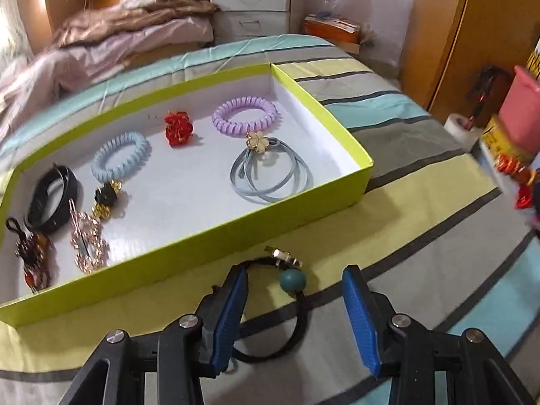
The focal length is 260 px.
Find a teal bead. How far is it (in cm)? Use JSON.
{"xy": [291, 279], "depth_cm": 11.7}
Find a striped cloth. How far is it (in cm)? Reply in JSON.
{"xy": [433, 236], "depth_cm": 14.8}
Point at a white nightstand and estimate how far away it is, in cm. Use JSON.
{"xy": [261, 7], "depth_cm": 89.3}
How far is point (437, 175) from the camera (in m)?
0.179
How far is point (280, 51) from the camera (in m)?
0.306
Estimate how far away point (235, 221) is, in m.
0.109
